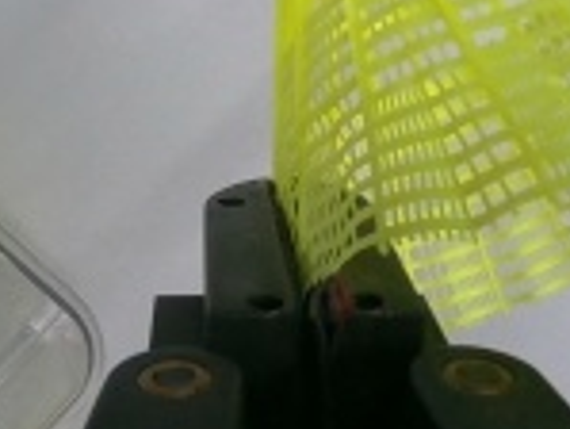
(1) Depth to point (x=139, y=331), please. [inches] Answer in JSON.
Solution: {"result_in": 7.5}
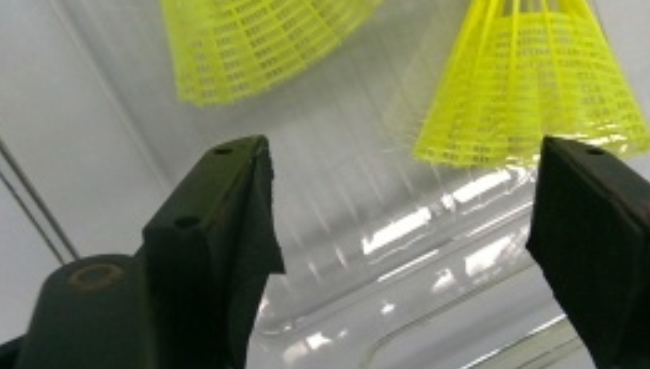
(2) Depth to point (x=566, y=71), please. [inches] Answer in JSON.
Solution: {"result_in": 5.0}
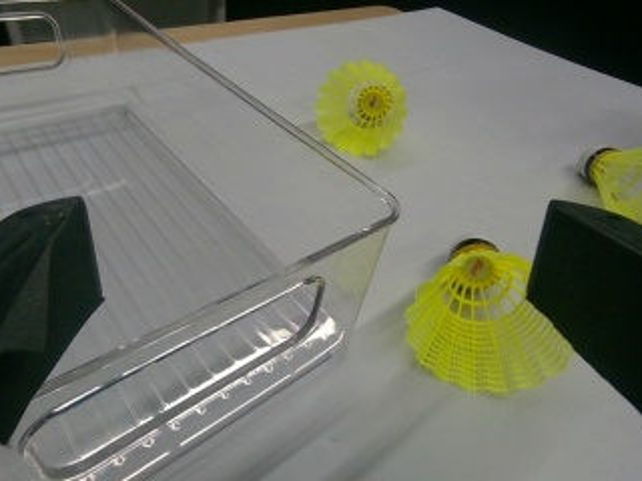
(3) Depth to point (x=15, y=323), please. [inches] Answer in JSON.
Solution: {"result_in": 2.4}
